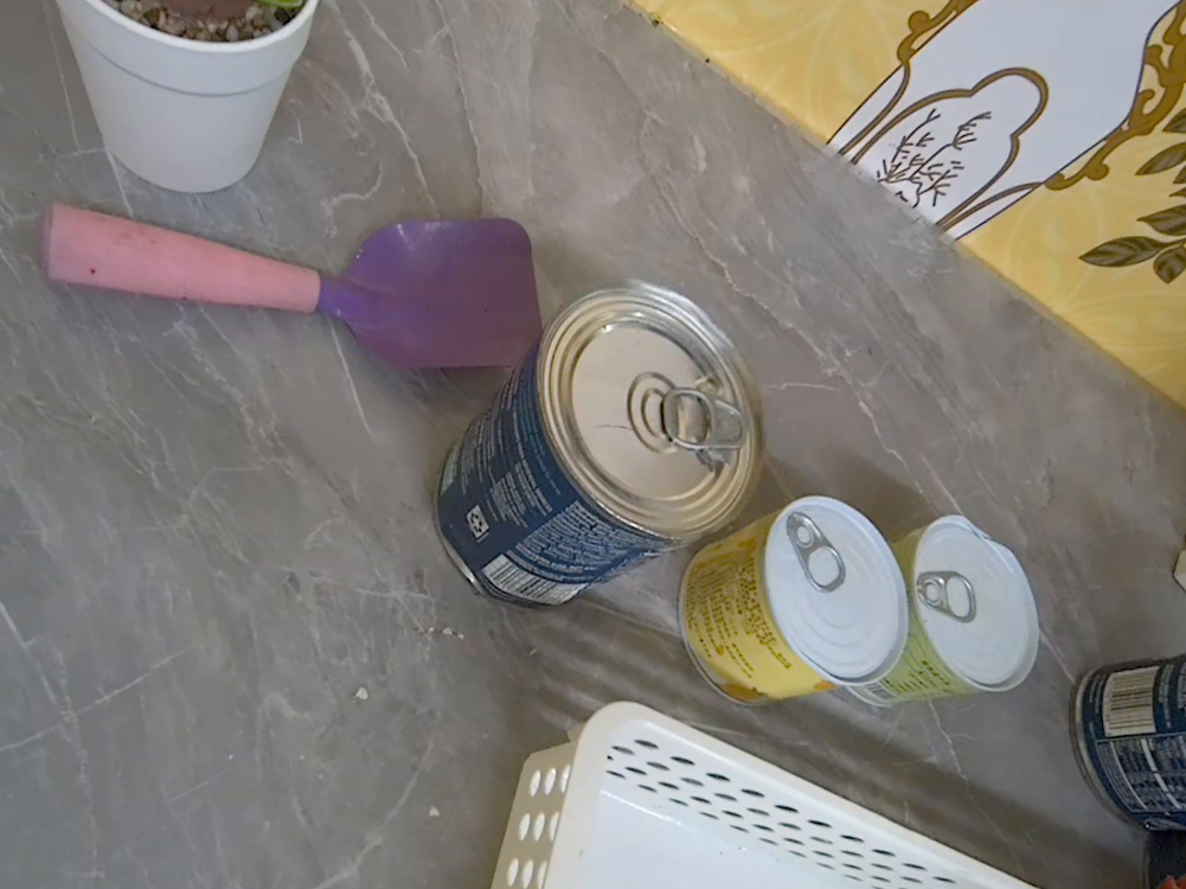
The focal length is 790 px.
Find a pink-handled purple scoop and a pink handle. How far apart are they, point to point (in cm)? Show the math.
Pink-handled purple scoop: at (433, 293), depth: about 35.8 cm
Pink handle: at (101, 249), depth: about 28.5 cm
Offset in the image plane: about 11.4 cm
Depth offset = 35.8 - 28.5 = 7.3 cm
Distance = sqrt(offset in the image plane^2 + depth offset^2) = sqrt(11.4^2 + 7.3^2) = 13.5 cm
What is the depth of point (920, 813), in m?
0.39
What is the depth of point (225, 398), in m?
0.32
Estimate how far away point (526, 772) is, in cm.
30.8
